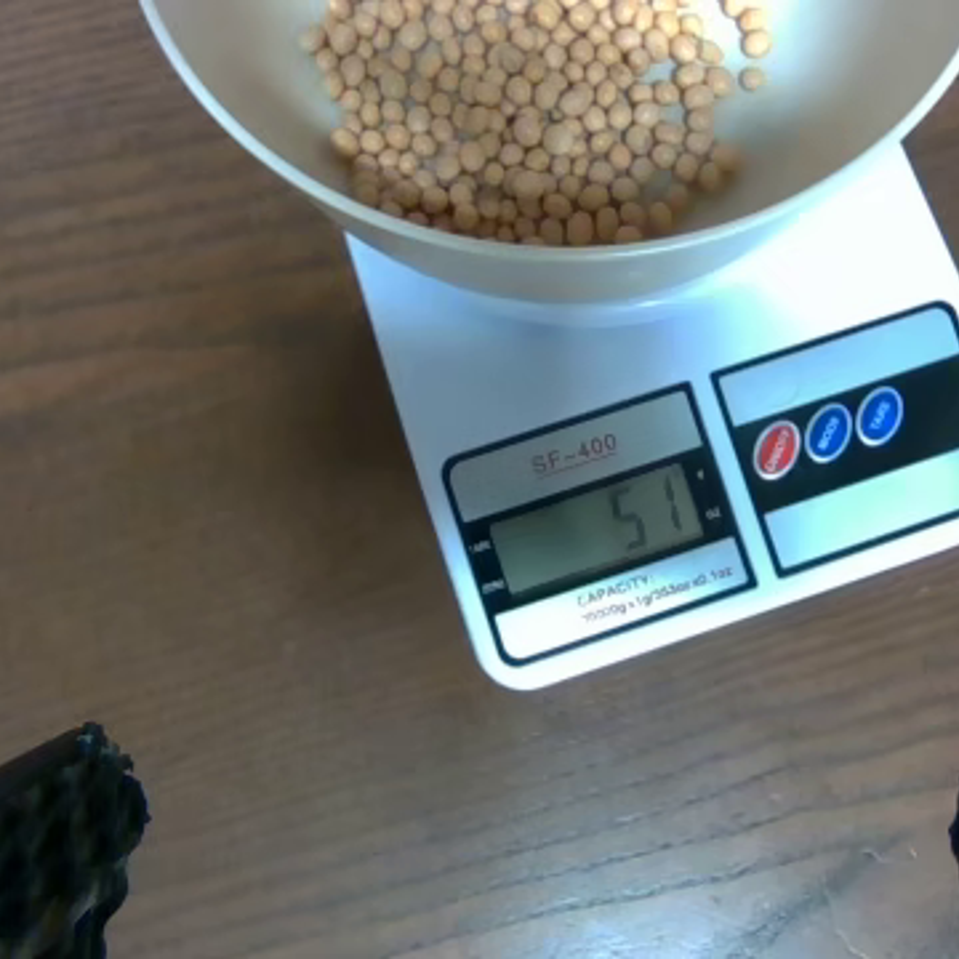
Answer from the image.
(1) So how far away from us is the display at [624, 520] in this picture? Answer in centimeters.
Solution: 22.0cm or so.
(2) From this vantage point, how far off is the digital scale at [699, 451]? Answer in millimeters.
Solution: About 222mm.
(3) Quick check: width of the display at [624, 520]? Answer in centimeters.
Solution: It's about 1.9cm across.
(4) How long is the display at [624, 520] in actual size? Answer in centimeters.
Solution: I'd say 5.1cm.
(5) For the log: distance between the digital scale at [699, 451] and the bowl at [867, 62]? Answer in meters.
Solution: Straight line: 0.098m.
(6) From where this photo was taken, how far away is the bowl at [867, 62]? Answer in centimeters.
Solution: The bowl at [867, 62] sits about 19.6cm away.
